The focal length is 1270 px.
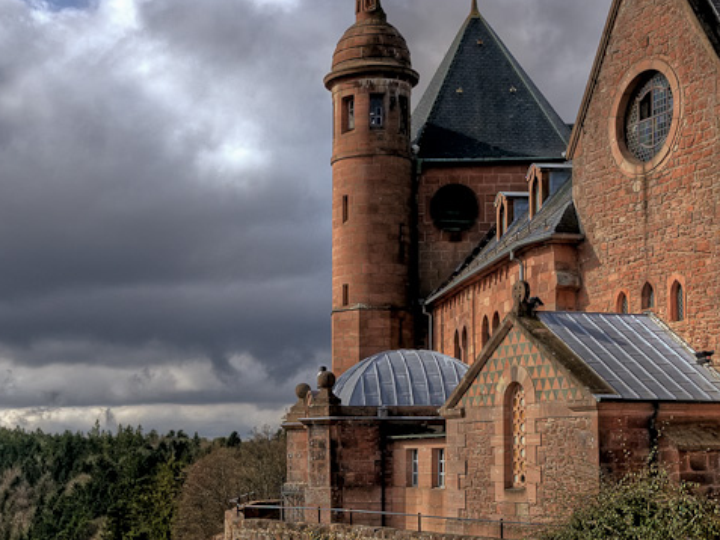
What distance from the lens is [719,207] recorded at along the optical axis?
76.8 ft

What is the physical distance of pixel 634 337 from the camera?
24.2 m

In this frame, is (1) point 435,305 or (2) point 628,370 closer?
(2) point 628,370

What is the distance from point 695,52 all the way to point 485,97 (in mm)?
22157

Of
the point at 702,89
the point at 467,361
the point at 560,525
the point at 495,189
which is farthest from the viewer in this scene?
the point at 495,189

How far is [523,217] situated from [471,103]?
11.1 m

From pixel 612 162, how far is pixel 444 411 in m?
6.19

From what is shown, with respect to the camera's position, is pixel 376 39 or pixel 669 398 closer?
pixel 669 398

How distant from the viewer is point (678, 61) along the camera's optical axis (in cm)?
2492

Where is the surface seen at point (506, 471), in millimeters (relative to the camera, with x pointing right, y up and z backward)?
(2619, -3633, -23211)

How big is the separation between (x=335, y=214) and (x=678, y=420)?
21970 millimetres

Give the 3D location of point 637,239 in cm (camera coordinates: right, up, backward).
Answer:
(541, 59, -2586)

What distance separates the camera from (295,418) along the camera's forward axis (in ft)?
98.6

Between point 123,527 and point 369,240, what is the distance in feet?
104

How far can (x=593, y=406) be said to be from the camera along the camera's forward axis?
20744 millimetres

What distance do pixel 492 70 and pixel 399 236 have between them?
9023 mm

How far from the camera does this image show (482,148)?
44.4m

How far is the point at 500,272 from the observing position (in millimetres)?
33654

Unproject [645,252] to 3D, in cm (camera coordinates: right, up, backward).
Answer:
(550, 32, -2557)

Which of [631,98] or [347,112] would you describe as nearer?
[631,98]

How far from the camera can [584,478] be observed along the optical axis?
2073cm

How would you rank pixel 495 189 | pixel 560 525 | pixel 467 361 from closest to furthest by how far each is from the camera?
pixel 560 525
pixel 467 361
pixel 495 189

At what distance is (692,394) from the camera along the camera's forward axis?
22170 millimetres
